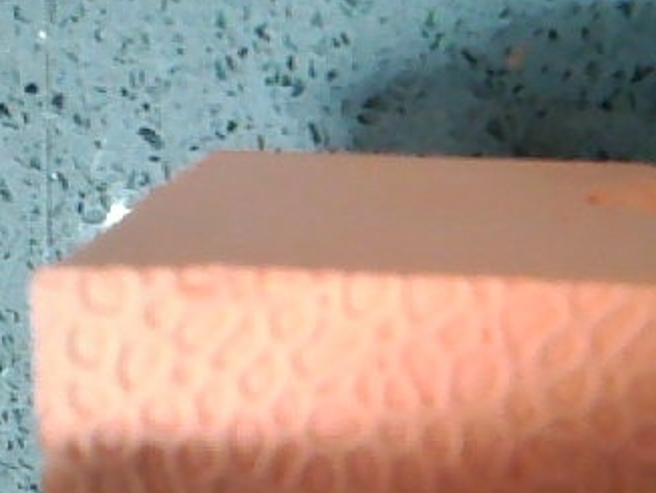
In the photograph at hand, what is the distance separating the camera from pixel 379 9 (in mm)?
150

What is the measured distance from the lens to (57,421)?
0.268ft

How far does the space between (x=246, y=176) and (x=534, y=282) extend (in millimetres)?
48

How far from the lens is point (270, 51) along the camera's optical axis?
157 mm

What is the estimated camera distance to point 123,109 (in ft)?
0.547

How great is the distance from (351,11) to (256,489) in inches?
3.54

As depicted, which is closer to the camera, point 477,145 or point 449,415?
point 449,415

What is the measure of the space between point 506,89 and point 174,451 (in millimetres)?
86

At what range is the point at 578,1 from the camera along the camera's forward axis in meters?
0.140

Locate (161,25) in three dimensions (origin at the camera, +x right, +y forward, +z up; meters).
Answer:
(-0.027, 0.162, 0.036)

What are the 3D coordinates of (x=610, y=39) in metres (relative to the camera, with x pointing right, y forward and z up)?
(0.041, 0.140, 0.030)

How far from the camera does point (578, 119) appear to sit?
0.472 feet

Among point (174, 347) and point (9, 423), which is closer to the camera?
point (174, 347)

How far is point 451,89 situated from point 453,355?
3.12 inches

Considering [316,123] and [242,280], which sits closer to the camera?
[242,280]

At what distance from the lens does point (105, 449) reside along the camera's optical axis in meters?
0.082

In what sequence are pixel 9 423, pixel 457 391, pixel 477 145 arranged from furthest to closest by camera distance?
pixel 9 423 > pixel 477 145 > pixel 457 391

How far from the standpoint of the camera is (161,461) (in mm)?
82

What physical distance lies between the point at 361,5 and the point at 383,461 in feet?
0.293

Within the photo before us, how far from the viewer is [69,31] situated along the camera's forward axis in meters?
0.167

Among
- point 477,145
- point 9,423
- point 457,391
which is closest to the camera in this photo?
point 457,391

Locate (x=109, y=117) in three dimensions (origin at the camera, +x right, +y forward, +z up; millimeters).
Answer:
(-36, 168, 21)
